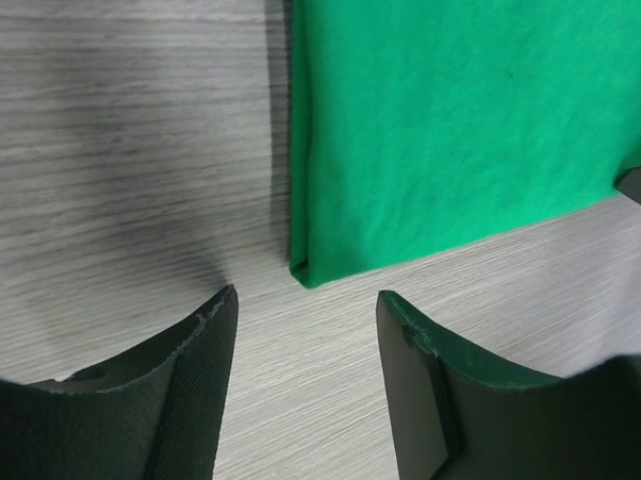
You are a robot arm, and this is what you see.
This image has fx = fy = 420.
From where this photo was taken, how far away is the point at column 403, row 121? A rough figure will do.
~14 centimetres
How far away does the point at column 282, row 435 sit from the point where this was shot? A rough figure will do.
~21 centimetres
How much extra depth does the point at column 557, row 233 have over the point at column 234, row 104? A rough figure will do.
~13 centimetres
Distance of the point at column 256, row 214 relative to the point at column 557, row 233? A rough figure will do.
~20 centimetres
